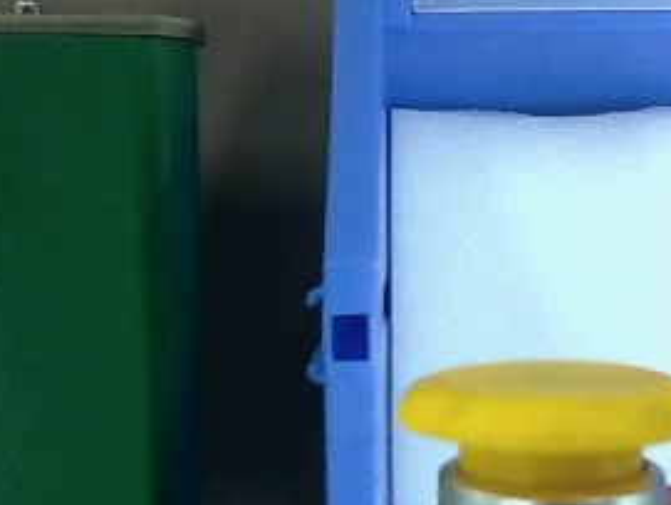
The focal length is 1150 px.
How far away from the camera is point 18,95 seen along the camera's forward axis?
1.045 ft

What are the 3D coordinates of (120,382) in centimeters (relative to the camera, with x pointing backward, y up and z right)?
(-31.8, -3.5, -5.8)

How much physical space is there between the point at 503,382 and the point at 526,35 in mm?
188

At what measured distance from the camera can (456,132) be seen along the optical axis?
351mm

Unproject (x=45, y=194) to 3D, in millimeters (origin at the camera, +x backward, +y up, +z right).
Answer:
(-319, 15, -77)

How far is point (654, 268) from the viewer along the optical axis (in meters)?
0.35

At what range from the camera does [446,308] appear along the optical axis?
35.3 cm

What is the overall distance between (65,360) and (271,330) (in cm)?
8.6

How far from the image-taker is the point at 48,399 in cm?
31.9

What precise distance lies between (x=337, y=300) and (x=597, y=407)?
0.11 meters

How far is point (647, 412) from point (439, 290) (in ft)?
0.69

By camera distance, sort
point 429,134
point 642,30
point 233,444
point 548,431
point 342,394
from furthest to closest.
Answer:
point 233,444, point 429,134, point 642,30, point 342,394, point 548,431

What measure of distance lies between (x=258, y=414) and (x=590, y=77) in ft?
0.51

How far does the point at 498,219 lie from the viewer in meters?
0.35

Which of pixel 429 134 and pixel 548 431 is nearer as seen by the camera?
pixel 548 431

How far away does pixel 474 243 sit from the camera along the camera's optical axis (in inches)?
13.87

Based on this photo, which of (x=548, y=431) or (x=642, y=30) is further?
(x=642, y=30)

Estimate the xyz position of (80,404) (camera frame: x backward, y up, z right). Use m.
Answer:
(-0.319, -0.041, -0.068)

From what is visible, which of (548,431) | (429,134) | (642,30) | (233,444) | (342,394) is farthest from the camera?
(233,444)

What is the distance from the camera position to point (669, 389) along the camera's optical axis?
0.15 metres

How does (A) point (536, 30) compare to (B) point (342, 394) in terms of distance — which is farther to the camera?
(A) point (536, 30)

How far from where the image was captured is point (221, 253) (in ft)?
1.27
